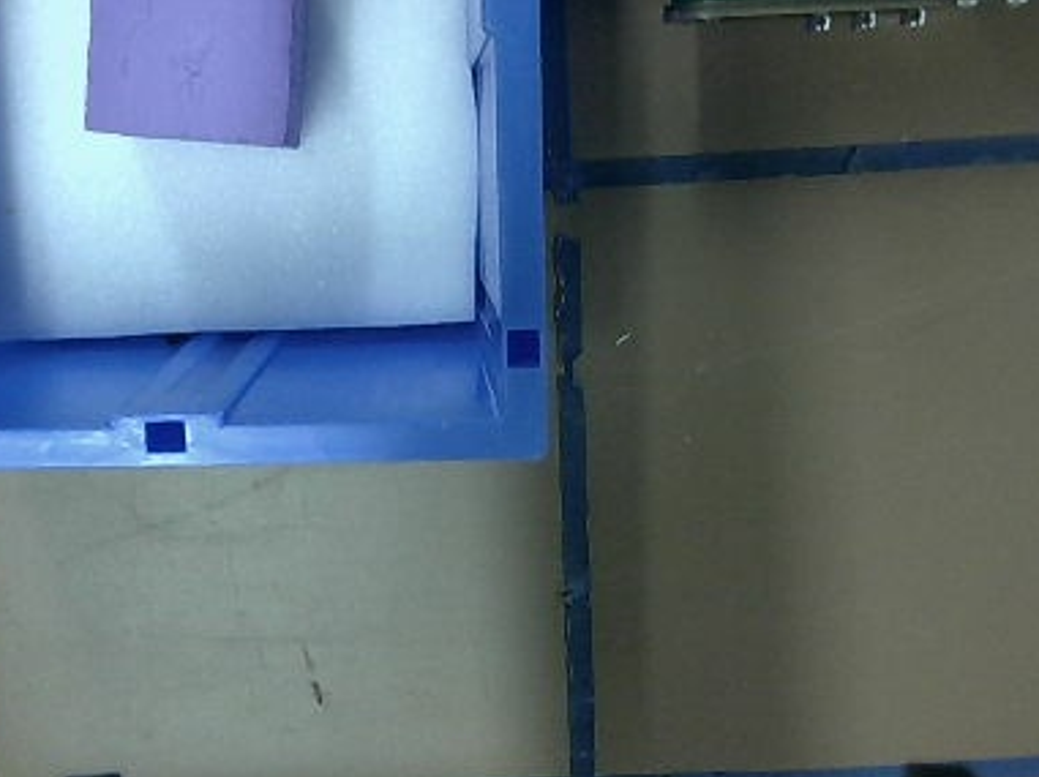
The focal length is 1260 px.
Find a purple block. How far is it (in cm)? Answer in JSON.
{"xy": [194, 4], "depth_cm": 36.5}
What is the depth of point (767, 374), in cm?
46.9
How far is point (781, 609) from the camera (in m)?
0.48
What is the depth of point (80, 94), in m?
0.42
